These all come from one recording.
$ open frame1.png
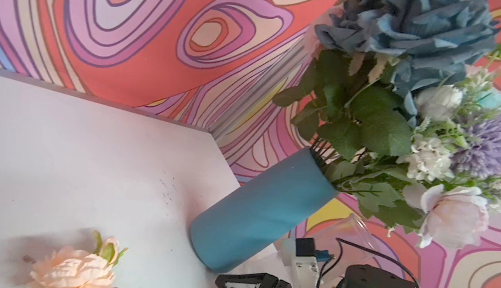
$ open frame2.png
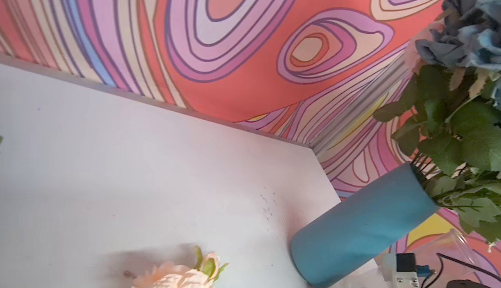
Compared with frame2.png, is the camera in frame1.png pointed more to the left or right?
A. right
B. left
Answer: A
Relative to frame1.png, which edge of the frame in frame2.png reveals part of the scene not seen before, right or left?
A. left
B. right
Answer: A
